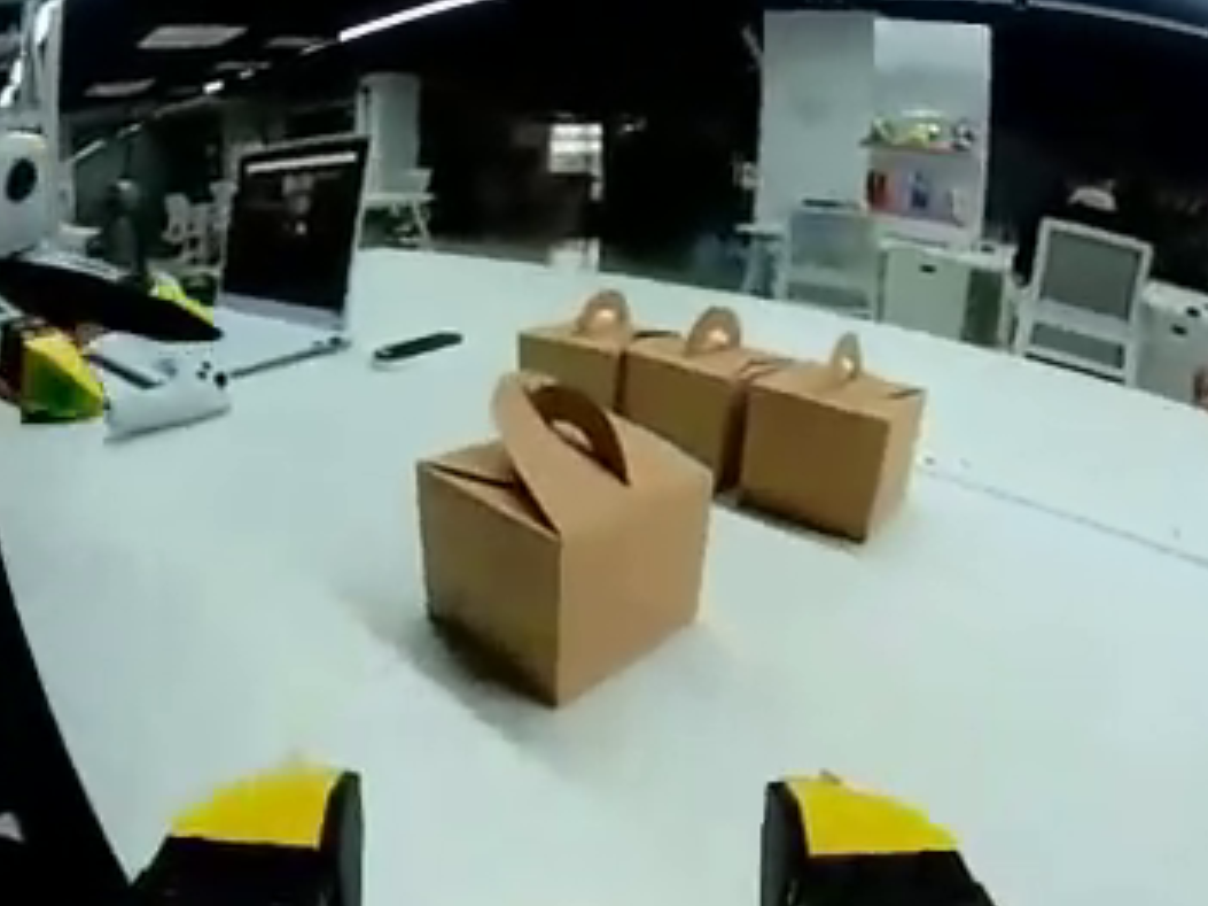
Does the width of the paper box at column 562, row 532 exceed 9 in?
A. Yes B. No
B
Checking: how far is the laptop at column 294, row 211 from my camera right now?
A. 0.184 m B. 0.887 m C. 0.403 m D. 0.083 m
B
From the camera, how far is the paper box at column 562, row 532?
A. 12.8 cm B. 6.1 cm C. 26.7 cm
C
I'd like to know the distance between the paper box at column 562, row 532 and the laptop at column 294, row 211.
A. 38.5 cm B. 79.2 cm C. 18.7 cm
B
